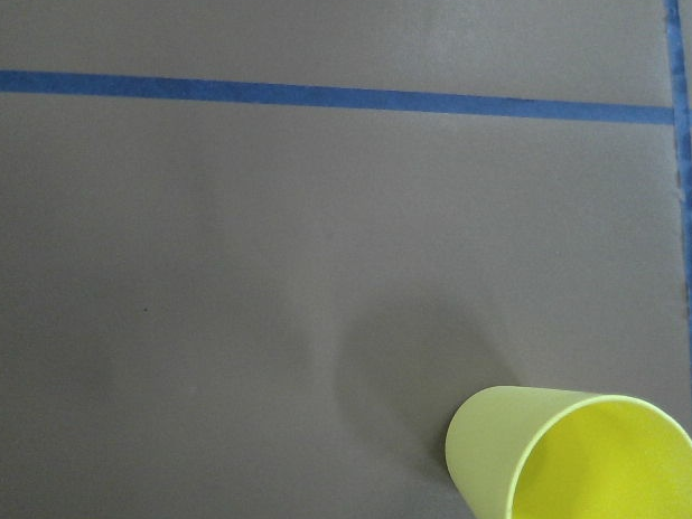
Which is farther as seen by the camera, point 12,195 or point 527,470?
point 527,470

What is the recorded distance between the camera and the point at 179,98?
23.3 centimetres

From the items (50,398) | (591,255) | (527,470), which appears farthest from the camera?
(591,255)

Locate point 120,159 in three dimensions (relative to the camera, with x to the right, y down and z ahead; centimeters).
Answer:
(-9.8, -4.3, 22.6)

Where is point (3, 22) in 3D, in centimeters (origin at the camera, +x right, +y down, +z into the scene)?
(-14.6, -10.1, 22.2)

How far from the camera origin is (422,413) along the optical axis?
24.2 cm

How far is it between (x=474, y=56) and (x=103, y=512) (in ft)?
0.877

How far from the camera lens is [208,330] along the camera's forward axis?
0.748ft

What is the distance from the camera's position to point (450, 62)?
25.6 centimetres

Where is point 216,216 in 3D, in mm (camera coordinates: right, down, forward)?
(-57, -19, 232)

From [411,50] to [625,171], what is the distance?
128mm

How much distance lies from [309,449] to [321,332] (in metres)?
0.052

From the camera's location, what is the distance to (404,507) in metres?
0.238

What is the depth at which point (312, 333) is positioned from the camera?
0.236 metres

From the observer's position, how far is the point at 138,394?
0.221 m

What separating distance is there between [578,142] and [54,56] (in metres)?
0.249

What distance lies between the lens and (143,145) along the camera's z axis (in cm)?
22.8

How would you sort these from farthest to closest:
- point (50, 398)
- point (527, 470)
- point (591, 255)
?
1. point (591, 255)
2. point (527, 470)
3. point (50, 398)

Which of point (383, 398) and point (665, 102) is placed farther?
point (665, 102)

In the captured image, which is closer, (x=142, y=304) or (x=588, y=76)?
(x=142, y=304)

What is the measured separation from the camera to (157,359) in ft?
0.734

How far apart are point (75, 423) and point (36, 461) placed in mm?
21

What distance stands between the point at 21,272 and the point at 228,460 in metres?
0.118
